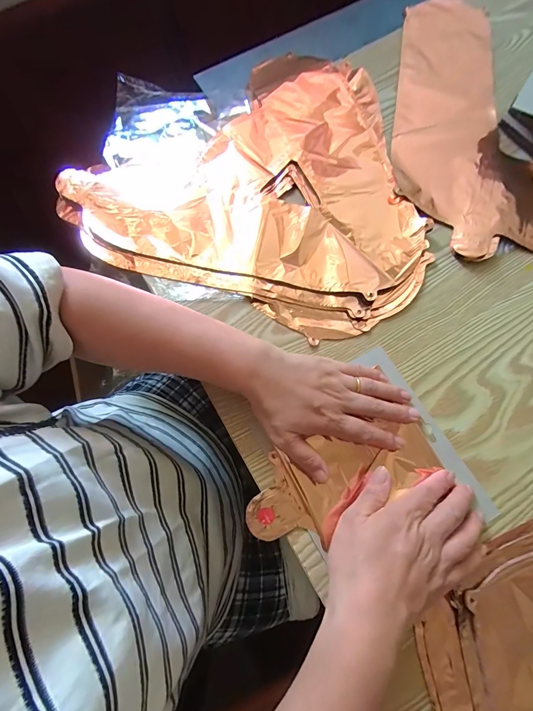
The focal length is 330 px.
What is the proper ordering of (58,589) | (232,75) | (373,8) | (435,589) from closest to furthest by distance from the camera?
(58,589)
(435,589)
(232,75)
(373,8)

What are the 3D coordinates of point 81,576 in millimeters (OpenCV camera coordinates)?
(-114, 136, 203)

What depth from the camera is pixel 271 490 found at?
0.32 metres

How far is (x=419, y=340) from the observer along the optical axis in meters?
0.36

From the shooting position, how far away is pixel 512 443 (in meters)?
0.33

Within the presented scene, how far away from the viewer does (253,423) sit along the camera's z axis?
1.104 feet

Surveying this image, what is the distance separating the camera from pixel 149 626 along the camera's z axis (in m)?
0.24

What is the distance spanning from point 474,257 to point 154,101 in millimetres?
454

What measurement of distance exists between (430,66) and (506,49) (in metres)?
0.12

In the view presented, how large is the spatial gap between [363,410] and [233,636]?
1.306 feet

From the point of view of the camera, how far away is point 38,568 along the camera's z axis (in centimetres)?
18.2

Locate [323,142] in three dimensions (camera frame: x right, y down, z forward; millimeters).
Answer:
(75, -276, 429)

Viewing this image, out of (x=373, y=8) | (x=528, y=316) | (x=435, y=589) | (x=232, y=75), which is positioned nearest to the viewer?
(x=435, y=589)

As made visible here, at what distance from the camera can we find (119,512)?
10.30 inches

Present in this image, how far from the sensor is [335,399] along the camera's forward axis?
0.30 metres

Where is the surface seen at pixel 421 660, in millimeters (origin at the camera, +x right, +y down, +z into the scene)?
(132, 261, 282)

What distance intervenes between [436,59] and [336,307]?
1.391 feet

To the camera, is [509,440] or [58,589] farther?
[509,440]

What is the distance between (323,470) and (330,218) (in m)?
0.29

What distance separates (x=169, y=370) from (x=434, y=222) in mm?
350

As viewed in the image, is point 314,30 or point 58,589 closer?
point 58,589

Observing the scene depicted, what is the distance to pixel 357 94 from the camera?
45.9 centimetres
